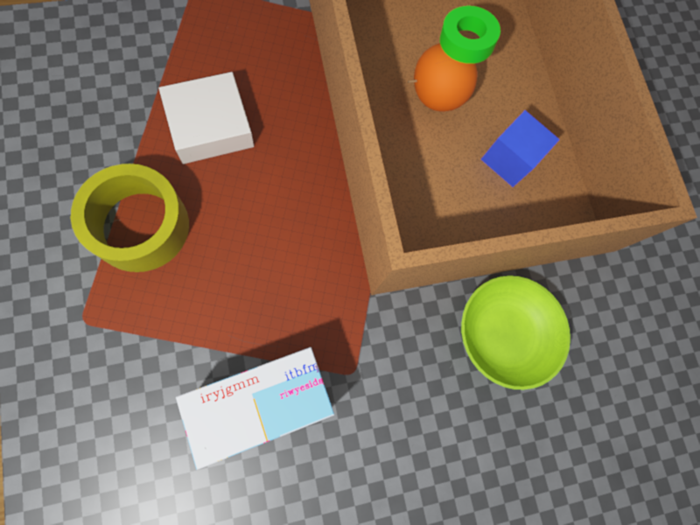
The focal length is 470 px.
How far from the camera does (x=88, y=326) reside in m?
0.48

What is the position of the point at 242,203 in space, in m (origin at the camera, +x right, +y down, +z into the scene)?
(-0.119, -0.066, 0.525)

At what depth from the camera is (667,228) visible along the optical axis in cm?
47.5

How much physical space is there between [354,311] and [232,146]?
0.23m

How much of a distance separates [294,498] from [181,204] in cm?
31.6

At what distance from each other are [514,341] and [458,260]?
158 millimetres

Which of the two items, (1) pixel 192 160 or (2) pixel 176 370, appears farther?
(1) pixel 192 160

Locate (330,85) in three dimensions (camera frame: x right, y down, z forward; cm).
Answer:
(-2.3, -20.8, 55.3)

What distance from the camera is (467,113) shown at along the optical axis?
58.4 centimetres

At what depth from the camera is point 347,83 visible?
0.46m

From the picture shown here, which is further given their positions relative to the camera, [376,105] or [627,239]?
[376,105]

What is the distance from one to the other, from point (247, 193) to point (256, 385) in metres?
0.22

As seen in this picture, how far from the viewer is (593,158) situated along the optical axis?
1.814 feet

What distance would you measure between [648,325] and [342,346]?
0.35 metres

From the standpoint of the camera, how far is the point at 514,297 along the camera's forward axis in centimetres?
52.4

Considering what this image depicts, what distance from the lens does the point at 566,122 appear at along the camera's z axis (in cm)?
59.0

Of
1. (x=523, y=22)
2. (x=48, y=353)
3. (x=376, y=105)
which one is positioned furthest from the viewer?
(x=523, y=22)

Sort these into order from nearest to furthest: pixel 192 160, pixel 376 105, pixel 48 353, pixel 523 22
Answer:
pixel 48 353
pixel 192 160
pixel 376 105
pixel 523 22

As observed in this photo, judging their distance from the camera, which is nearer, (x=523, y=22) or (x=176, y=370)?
(x=176, y=370)

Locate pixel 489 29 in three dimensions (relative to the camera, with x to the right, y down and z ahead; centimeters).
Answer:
(14.8, -24.8, 50.1)

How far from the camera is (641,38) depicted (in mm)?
646

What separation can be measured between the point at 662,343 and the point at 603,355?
7.6 centimetres

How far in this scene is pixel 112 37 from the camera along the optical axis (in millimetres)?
561
